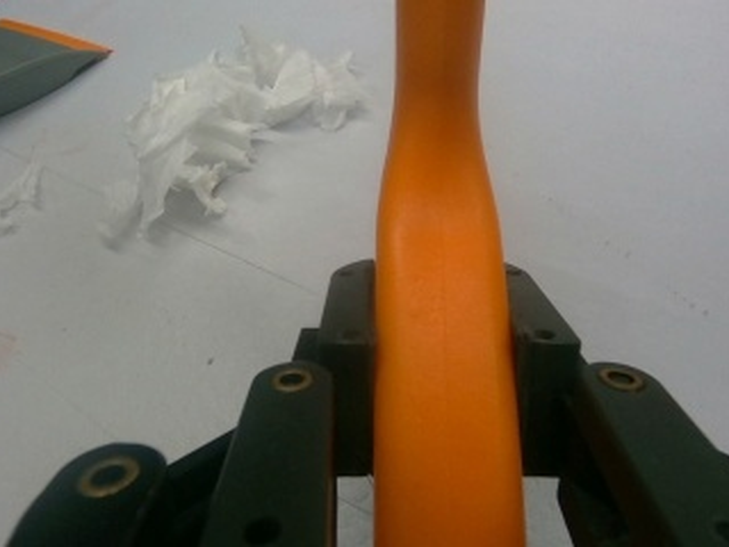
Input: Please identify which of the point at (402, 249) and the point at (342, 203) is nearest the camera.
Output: point at (402, 249)
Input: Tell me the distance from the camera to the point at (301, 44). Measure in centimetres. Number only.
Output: 34.1
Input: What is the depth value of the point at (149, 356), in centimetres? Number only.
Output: 21.5
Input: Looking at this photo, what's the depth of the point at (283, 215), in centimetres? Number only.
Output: 24.6
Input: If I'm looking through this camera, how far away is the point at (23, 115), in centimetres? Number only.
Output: 36.0
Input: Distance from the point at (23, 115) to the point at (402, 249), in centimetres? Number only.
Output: 38.4
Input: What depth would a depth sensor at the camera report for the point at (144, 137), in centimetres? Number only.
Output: 24.8
